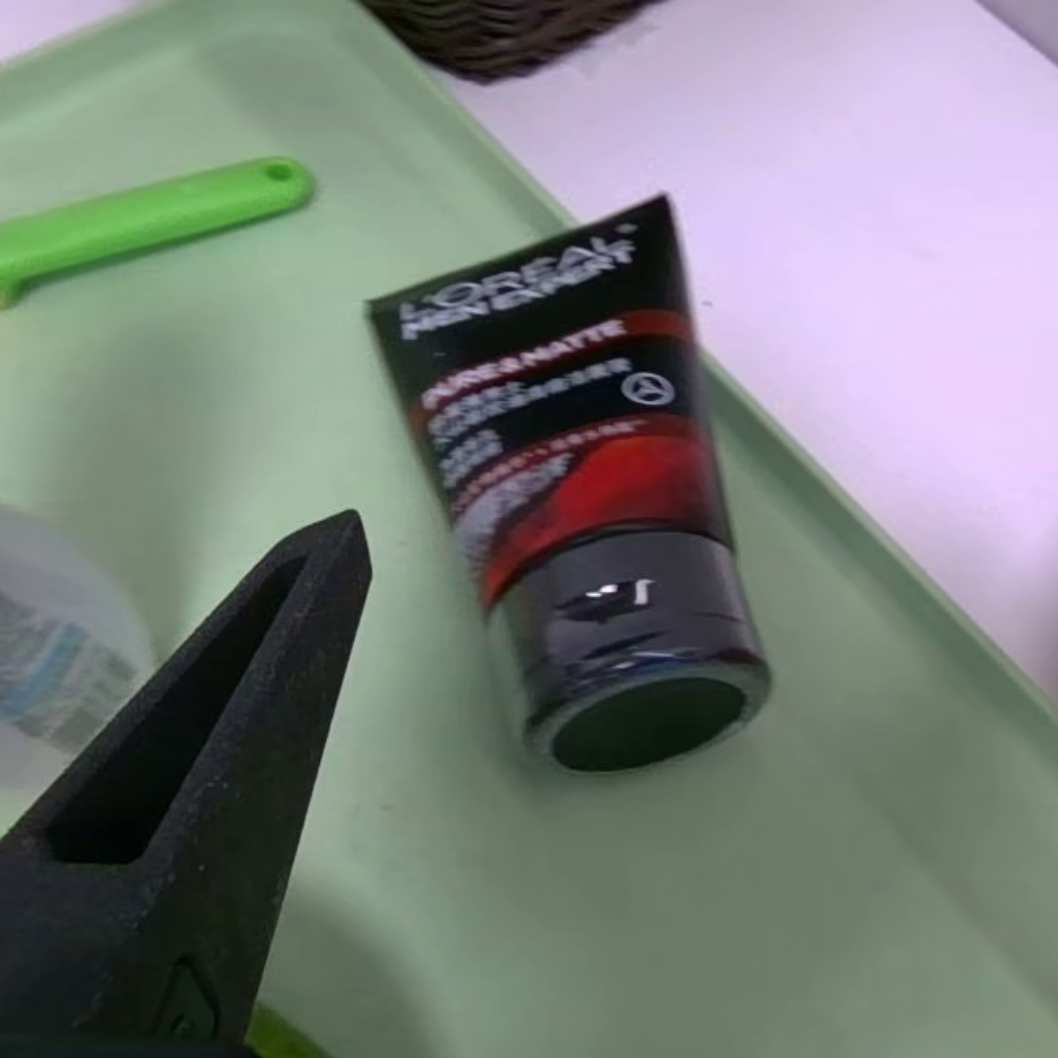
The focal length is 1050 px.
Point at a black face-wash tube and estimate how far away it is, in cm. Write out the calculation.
Location: (537, 342)
Edges: (462, 551), (714, 459)
Size in the image = sqrt((714 - 462)^2 + (551 - 459)^2) = 268 px
Physical size: about 5.1 cm
Depth = focal length * physical size / size in the image = 1050 * 5.1 / 268 = 20.0 cm
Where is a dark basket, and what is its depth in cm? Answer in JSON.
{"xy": [487, 54], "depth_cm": 27.9}
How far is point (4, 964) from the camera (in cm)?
6.3
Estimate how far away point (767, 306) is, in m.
0.269
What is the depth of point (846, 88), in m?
0.305
